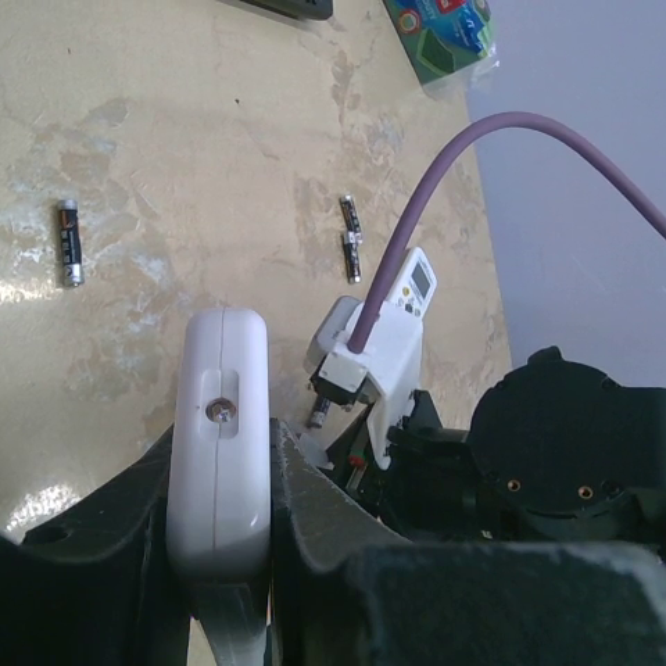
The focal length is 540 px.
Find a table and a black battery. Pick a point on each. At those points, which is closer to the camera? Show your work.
Table: at (158, 111), depth ≈ 32.8 cm
Black battery: at (68, 243), depth ≈ 27.0 cm
Depths: 27.0 < 32.8
Closer to the camera: black battery
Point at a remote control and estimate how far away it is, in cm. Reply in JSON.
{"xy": [221, 375], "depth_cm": 9.7}
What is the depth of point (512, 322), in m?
0.738
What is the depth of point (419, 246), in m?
0.555
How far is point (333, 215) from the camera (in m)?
0.449
